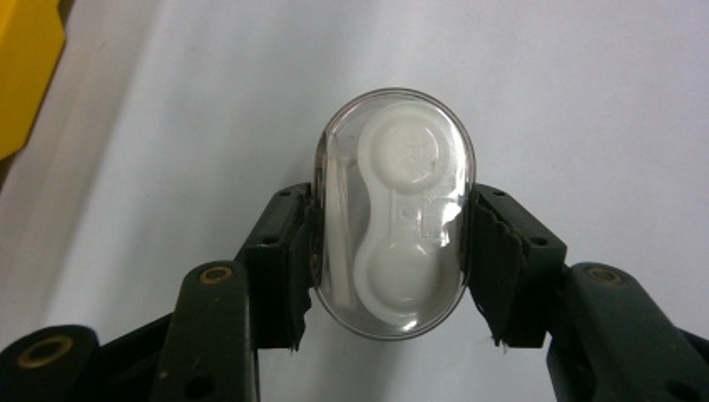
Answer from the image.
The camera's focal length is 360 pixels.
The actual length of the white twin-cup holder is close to 5.8 cm.
